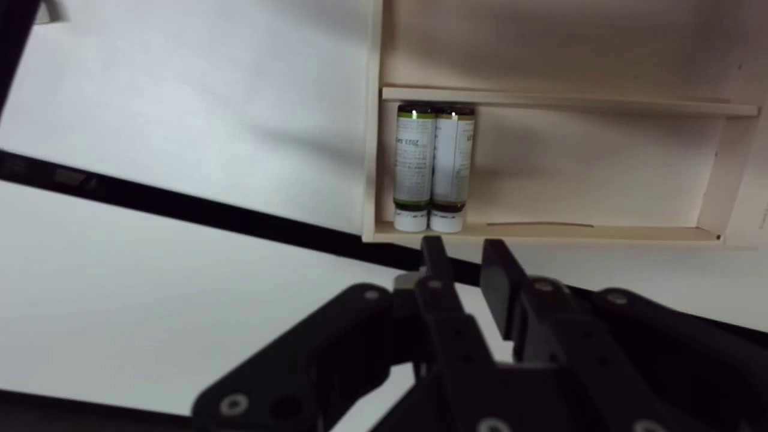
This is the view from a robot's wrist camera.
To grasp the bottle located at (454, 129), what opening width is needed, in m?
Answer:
0.023
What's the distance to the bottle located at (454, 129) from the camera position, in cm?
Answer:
27.5
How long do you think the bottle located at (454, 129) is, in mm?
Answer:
81
